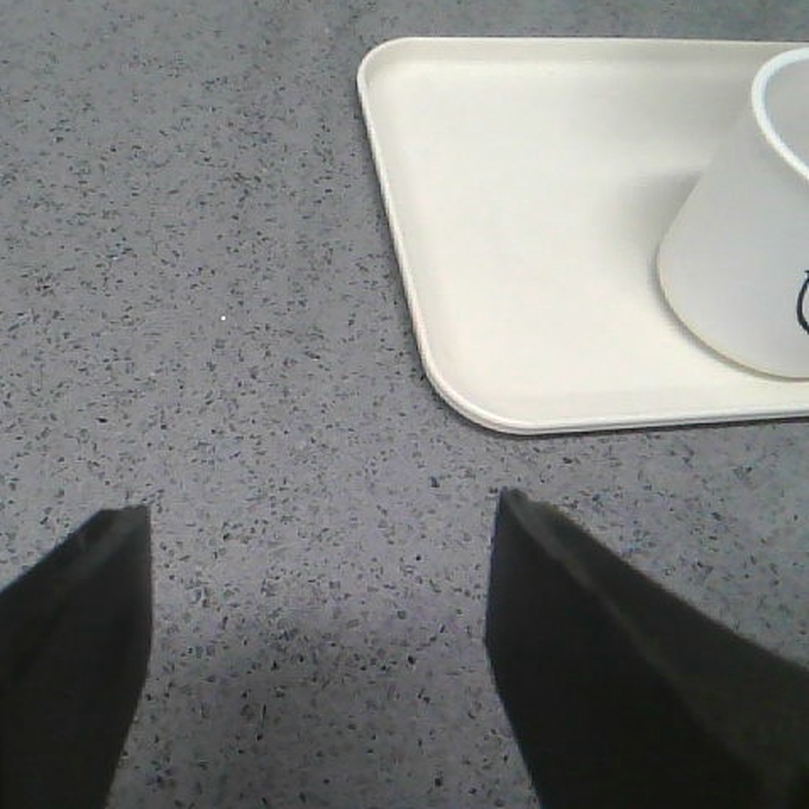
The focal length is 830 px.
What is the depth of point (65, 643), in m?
0.087
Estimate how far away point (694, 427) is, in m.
0.309
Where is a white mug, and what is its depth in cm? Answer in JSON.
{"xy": [759, 259], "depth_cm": 28.5}
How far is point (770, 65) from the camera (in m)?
0.291
